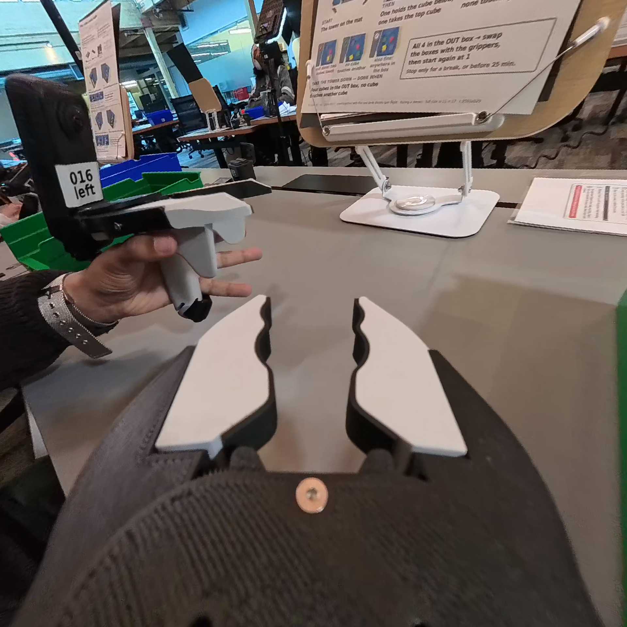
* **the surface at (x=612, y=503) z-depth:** 14.6 cm
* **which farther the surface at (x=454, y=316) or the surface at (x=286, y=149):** The surface at (x=286, y=149)
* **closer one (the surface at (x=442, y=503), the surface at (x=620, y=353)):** The surface at (x=442, y=503)
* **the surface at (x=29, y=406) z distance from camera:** 27.6 cm
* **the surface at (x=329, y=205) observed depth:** 53.5 cm
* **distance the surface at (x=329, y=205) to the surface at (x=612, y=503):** 52.4 cm
